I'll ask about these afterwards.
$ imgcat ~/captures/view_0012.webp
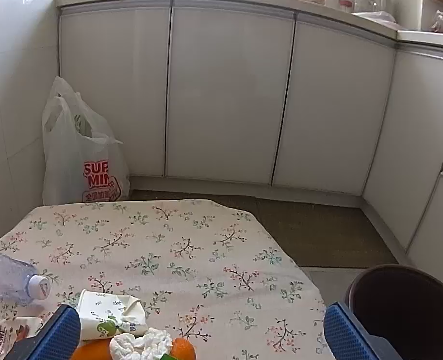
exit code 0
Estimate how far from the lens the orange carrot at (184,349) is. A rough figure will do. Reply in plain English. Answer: Relative to the camera, the orange carrot at (184,349) sits at a depth of 27 cm.
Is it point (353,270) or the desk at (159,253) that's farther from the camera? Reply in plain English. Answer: Comparing point (353,270) with the desk at (159,253), the object at greater depth is point (353,270).
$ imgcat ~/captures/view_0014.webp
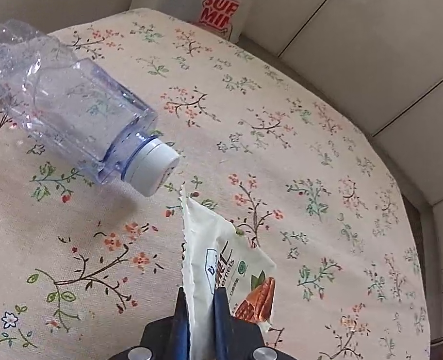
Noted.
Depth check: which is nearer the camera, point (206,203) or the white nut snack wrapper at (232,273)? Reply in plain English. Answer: Between point (206,203) and the white nut snack wrapper at (232,273), the one more in the foreground is the white nut snack wrapper at (232,273).
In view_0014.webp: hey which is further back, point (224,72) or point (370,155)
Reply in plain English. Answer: Of point (224,72) and point (370,155), the more remote from the camera is point (370,155).
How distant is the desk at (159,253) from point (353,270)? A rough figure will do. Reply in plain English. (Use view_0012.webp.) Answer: The estimated distance from the desk at (159,253) to point (353,270) is 67 cm.
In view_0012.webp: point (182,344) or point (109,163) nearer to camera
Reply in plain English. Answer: Of point (182,344) and point (109,163), the lower depth value goes to point (182,344).
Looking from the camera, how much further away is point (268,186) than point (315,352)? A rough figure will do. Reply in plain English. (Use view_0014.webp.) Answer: Along the depth axis, point (268,186) lies beyond point (315,352) by 7 cm.
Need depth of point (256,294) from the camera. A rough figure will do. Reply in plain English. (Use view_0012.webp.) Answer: Seen from the camera, point (256,294) lies at a depth of 40 cm.
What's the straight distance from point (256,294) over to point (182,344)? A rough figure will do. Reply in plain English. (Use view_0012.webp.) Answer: Straight-line distance, point (256,294) to point (182,344): 15 cm.
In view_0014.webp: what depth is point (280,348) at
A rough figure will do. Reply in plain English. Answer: The estimated depth of point (280,348) from the camera is 18 cm.
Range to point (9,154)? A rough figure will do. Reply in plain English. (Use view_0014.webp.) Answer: The distance between the lens and point (9,154) is 16 cm.
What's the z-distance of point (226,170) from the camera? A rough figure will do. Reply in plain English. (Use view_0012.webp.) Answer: Point (226,170) appears at a camera distance of 111 cm.
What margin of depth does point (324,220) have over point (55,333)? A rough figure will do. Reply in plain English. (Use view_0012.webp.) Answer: Point (324,220) is more remote from the camera than point (55,333) by 103 cm.
